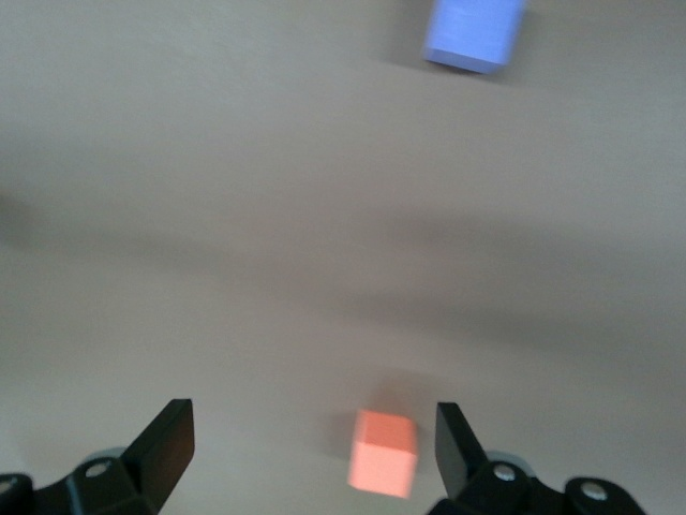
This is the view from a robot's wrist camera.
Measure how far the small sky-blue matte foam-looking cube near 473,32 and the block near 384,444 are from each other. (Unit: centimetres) 41.0 centimetres
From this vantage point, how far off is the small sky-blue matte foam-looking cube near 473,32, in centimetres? 32.2 centimetres
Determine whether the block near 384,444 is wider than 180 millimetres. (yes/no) no
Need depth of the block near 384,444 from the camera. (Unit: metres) 0.459 metres
